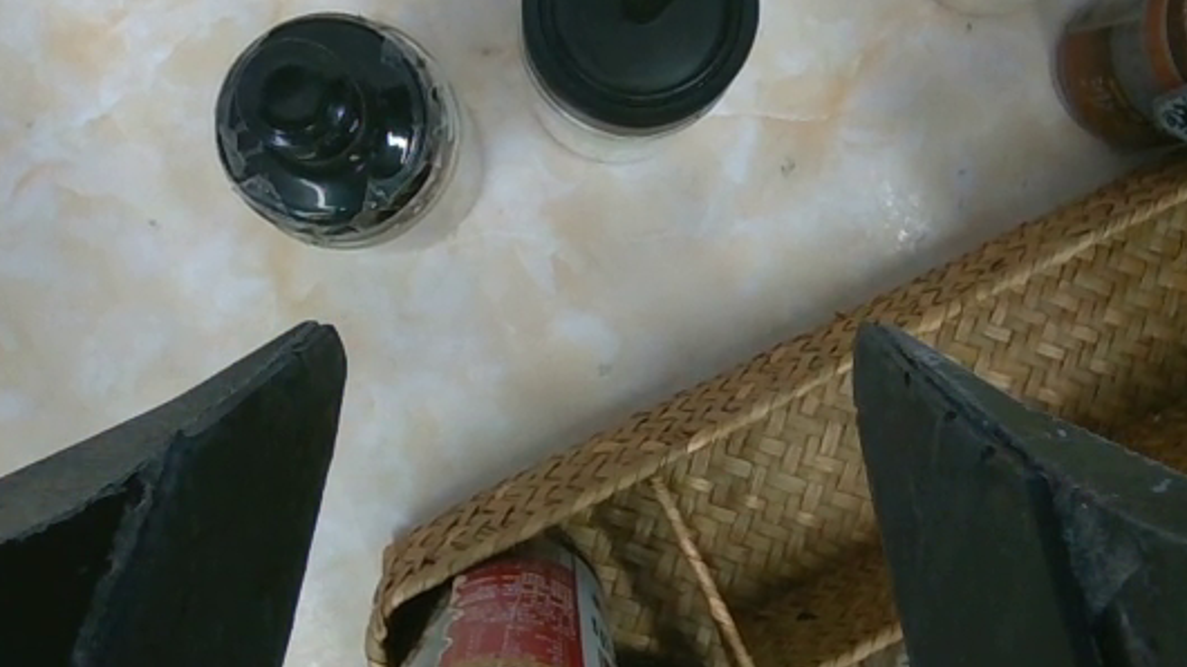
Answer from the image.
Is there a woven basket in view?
Yes, there is a woven basket in view.
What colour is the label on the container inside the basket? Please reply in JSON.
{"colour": "red"}
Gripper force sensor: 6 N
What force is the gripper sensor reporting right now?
The gripper force sensor is reporting 6 N.
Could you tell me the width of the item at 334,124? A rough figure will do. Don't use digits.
six centimetres
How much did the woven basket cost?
Can't tell from the photo.
